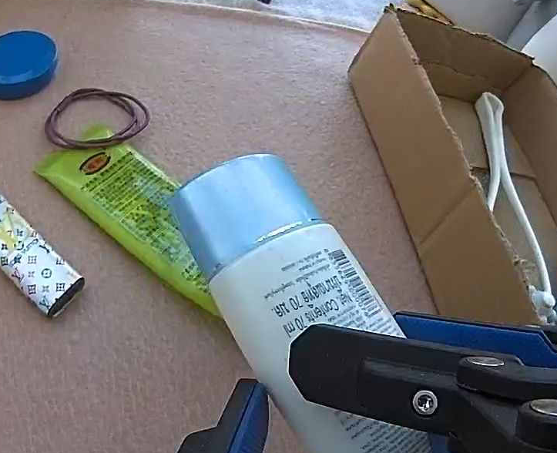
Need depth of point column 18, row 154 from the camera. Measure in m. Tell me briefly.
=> Estimated at 0.211 metres.
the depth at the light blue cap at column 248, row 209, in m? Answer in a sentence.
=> It's 0.128 metres away.
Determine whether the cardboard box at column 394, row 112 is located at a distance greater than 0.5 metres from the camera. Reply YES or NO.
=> NO
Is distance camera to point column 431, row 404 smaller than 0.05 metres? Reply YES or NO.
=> NO
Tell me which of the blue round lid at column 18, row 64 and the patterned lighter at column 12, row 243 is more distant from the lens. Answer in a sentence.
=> The blue round lid, it's more distant.
